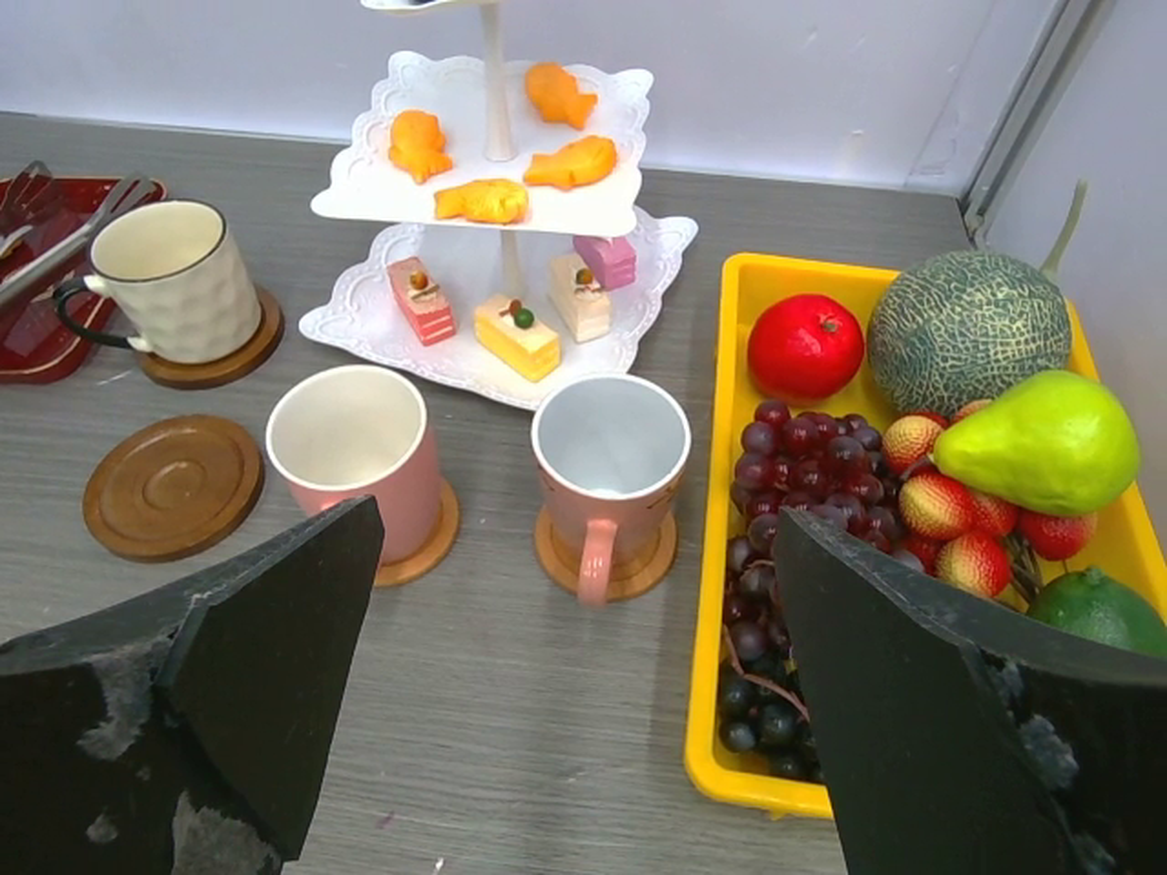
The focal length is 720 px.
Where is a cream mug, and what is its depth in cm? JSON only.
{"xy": [175, 287], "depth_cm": 46.2}
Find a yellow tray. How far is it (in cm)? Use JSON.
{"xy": [755, 281], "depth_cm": 53.1}
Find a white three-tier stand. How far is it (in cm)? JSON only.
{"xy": [493, 126], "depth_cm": 45.5}
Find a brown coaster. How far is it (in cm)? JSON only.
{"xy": [175, 487], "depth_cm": 46.2}
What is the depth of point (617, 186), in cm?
43.8
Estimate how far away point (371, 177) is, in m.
0.450
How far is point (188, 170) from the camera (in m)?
0.685
